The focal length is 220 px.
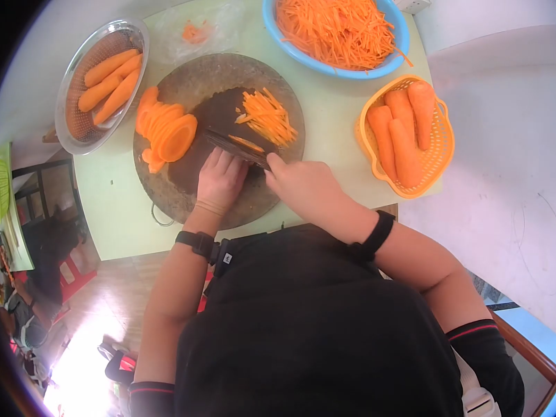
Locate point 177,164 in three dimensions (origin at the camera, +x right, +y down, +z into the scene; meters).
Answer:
(-0.194, -0.081, 0.372)

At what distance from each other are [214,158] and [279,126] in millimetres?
126

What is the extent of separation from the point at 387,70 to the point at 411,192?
0.831 feet

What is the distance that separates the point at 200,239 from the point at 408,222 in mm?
1188

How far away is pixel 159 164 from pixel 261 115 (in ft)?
0.688

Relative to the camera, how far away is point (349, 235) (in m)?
0.260

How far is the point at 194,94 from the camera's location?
0.336 meters

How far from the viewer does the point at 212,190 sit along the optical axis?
0.329m

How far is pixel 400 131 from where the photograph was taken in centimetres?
34.7

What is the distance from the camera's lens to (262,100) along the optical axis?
34.4 cm

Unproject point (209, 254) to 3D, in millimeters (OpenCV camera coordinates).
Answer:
(-114, 75, 336)

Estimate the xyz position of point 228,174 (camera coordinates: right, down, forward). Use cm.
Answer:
(-7.7, -5.2, 32.3)

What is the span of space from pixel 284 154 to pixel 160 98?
0.276 metres

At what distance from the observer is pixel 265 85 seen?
1.128ft

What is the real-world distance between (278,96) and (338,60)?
132mm

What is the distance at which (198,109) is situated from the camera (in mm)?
346

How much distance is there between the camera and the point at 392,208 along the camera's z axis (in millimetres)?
1258

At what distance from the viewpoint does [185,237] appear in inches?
12.87

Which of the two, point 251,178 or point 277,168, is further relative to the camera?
point 251,178
